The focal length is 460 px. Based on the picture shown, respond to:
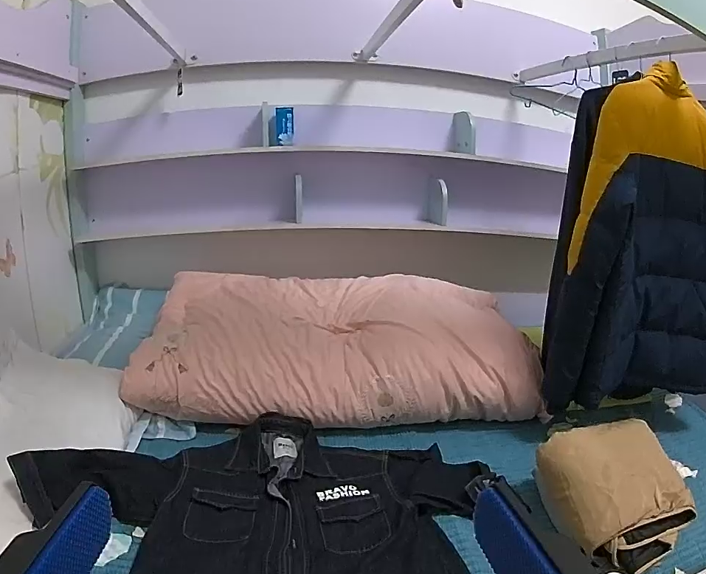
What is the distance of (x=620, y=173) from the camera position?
73.4 centimetres

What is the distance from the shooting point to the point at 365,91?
138.7 centimetres

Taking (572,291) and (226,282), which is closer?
(572,291)

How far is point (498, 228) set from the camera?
57.70 inches

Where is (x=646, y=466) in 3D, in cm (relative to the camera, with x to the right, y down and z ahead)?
(52.8, 28.2, 62.4)

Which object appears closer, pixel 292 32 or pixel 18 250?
pixel 18 250

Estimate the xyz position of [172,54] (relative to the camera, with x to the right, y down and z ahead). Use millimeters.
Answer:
(-489, -698, 1115)

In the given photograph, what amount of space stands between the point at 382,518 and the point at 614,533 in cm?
39.0

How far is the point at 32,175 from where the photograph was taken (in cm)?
98.9

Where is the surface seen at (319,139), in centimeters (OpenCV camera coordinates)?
(-9.6, -46.9, 138.1)

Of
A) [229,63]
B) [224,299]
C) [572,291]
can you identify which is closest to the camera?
[572,291]

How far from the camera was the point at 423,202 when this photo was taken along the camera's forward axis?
1453mm

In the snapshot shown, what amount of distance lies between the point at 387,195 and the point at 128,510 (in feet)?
3.79

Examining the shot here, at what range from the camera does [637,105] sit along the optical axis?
0.74m

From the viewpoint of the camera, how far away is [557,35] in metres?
1.39

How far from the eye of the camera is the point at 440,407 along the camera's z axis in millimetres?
945

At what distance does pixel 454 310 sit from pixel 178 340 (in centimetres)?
66.1

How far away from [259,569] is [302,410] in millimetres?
385

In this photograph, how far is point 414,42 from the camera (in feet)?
4.41

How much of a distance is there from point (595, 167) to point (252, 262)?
1031mm

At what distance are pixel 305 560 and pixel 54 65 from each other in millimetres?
1414

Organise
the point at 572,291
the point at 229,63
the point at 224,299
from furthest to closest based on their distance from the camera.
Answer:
1. the point at 229,63
2. the point at 224,299
3. the point at 572,291

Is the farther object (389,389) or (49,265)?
(49,265)
